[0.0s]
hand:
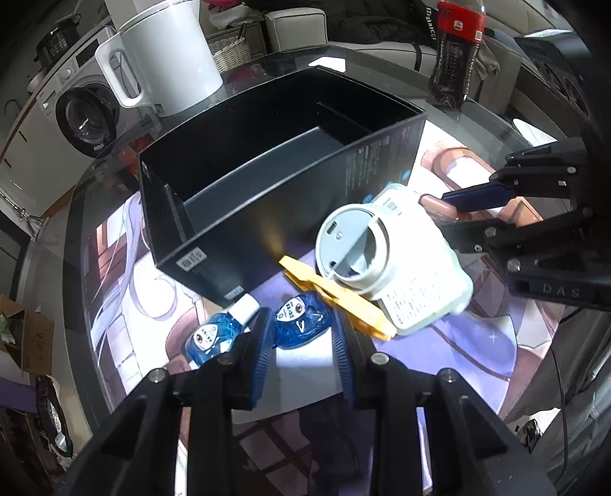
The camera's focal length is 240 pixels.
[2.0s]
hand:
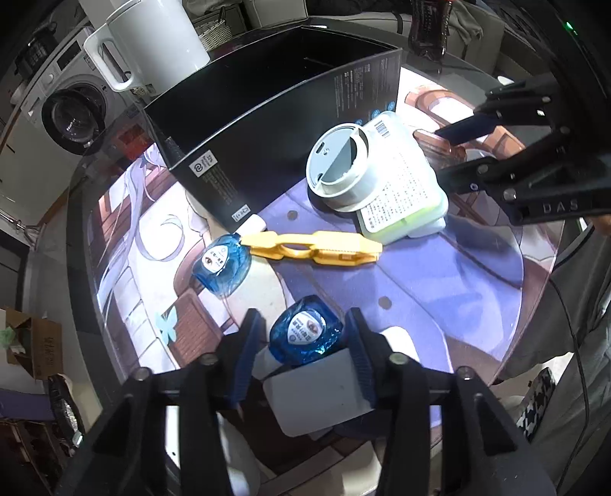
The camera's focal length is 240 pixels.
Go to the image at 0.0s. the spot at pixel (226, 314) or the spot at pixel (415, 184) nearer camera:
the spot at pixel (226, 314)
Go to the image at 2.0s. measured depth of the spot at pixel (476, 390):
5.3cm
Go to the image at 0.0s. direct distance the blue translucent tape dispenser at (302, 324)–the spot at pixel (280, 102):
18.1cm
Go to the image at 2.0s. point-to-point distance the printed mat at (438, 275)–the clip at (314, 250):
8.0cm
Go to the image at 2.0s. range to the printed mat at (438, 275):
12.7cm
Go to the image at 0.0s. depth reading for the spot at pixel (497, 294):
12.9cm
